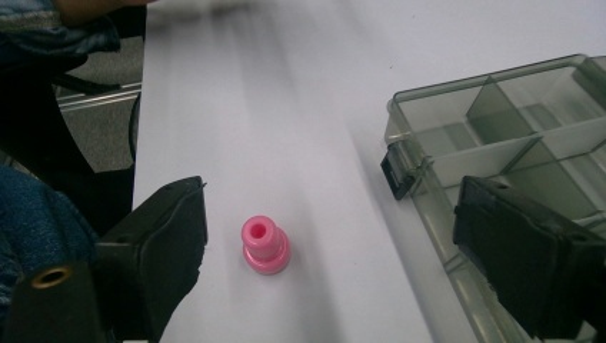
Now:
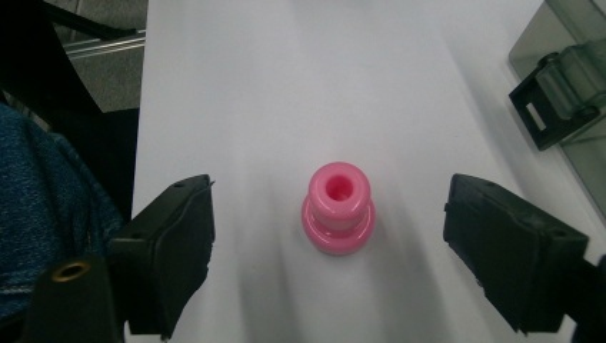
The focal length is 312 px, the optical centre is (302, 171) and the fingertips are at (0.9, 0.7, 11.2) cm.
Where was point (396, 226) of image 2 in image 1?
[307, 253]
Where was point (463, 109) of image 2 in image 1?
[355, 173]
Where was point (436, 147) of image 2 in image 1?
[336, 200]
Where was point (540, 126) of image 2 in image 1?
[396, 185]
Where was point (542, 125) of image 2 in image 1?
[397, 184]
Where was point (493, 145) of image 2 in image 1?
[372, 197]
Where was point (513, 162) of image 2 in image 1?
[384, 209]
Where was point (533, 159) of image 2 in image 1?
[396, 206]
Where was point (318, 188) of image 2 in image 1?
[247, 231]
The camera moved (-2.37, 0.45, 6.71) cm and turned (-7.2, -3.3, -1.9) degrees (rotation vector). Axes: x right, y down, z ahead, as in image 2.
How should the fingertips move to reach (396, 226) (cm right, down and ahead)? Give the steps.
Same point in image 1: (307, 253)
Lens distortion: small
With the camera's turn undone = (307, 253) rotated by (7.2, 3.3, 1.9) degrees = (323, 213)
Disparity in x = 323 - 396 = -73 px
Pixels from centre = 323 - 302 = 21 px
Depth = (focal length · move right - pixels from centre · move ahead) / disparity = (312 · (-2.37) - 21 · 6.71) / (-73) = (-739.44 - 140.91) / (-73) = -880.35 / (-73) = 12.1 cm
Right of the camera = (x - centre x) · depth / focal length = (396 - 302) · 12.1 / 312 = 3.6 cm
Down from the camera = (y - centre y) · depth / focal length = (226 - 171) · 12.1 / 312 = 2.1 cm
Offset = (right, down, depth) - fingertips = (3.6, 2.1, 12.1) - (0.9, 0.7, 11.2) = (2.7, 1.4, 0.9) cm
Between the fingers? maybe
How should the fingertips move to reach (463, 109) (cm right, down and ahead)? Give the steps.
Same point in image 1: (355, 173)
Lens distortion: small
With the camera's turn undone = (355, 173) rotated by (7.2, 3.3, 1.9) degrees = (375, 136)
Disparity in x = 375 - 463 = -88 px
Pixels from centre = 375 - 302 = 73 px
Depth = (focal length · move right - pixels from centre · move ahead) / disparity = (312 · (-2.37) - 73 · 6.71) / (-88) = (-739.44 - 489.83) / (-88) = -1229.27 / (-88) = 14.0 cm
Right of the camera = (x - centre x) · depth / focal length = (463 - 302) · 14.0 / 312 = 7.2 cm
Down from the camera = (y - centre y) · depth / focal length = (109 - 171) · 14.0 / 312 = -2.8 cm
Offset = (right, down, depth) - fingertips = (7.2, -2.8, 14.0) - (0.9, 0.7, 11.2) = (6.3, -3.5, 2.8) cm
Between the fingers? no
